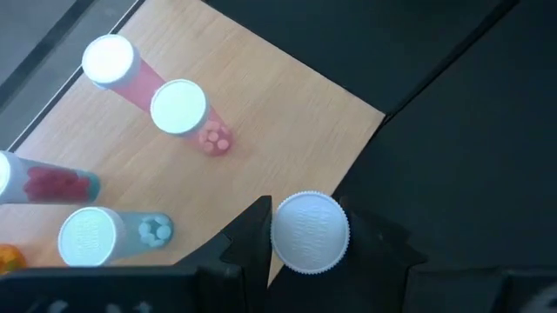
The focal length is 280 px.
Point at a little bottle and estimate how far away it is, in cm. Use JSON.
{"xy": [310, 233], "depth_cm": 9.1}
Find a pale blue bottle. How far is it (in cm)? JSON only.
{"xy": [100, 236], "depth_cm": 11.9}
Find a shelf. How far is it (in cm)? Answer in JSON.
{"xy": [252, 113], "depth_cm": 18.9}
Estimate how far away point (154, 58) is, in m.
0.201
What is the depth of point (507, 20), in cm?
23.5
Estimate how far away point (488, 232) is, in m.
0.207
